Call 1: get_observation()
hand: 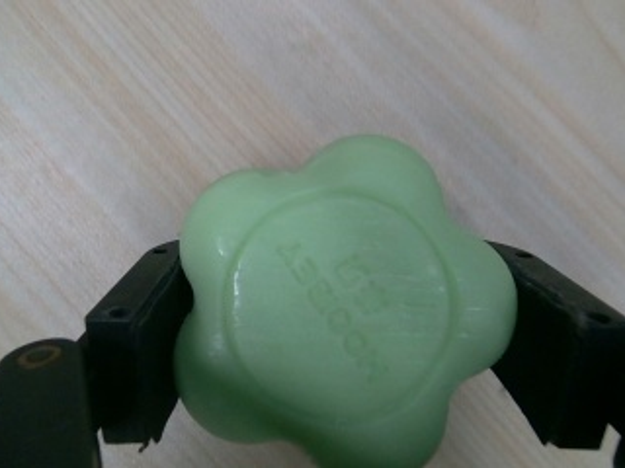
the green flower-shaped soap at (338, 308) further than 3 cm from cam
Yes
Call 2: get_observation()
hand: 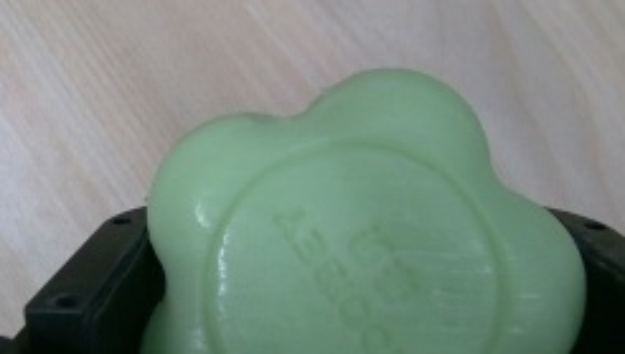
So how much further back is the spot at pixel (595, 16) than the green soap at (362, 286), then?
The gap is 9.9 cm.
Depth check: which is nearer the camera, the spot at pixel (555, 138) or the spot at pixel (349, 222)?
The nearer one is the spot at pixel (349, 222).
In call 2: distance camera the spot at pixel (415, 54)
The spot at pixel (415, 54) sits about 16.2 cm away.
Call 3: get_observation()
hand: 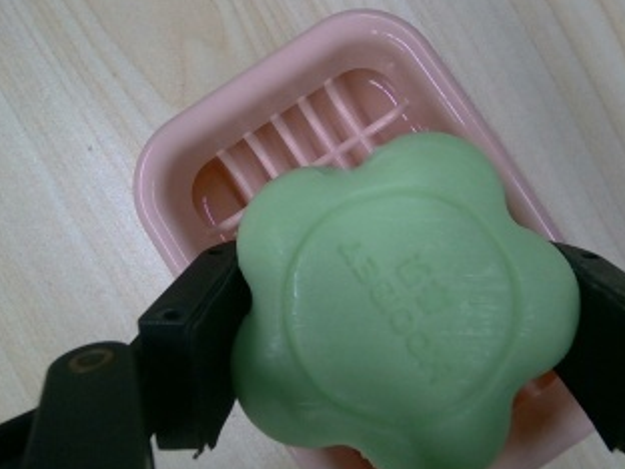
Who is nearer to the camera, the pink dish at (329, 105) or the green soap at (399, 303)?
The green soap, by the look of it.
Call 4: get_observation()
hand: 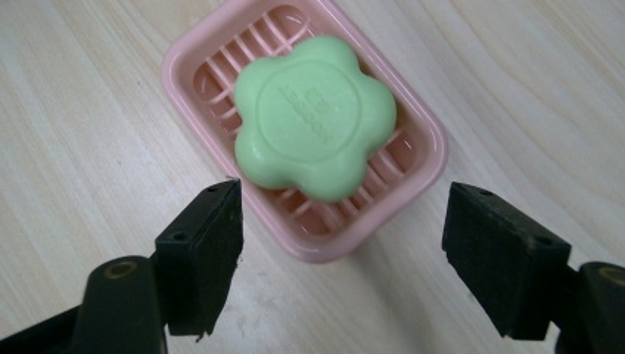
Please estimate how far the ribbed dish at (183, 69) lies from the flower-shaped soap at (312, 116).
Somewhere around 7.2 cm.
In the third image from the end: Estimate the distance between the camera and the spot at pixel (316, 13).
About 16.1 cm.
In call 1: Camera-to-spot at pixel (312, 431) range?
6.9 cm, roughly.
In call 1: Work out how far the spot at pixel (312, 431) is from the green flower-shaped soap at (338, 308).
Around 2.0 cm, point to point.
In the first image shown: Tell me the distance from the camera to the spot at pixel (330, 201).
7.0 cm from the camera.
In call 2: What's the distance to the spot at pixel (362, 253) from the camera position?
Its depth is about 6.8 cm.
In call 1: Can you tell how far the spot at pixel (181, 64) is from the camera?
Estimated at 11.9 cm.
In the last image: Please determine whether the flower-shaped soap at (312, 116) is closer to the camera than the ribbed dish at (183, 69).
Yes
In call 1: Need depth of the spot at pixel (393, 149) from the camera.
The depth is 7.7 cm.
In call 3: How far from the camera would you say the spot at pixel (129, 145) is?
14.7 cm from the camera.
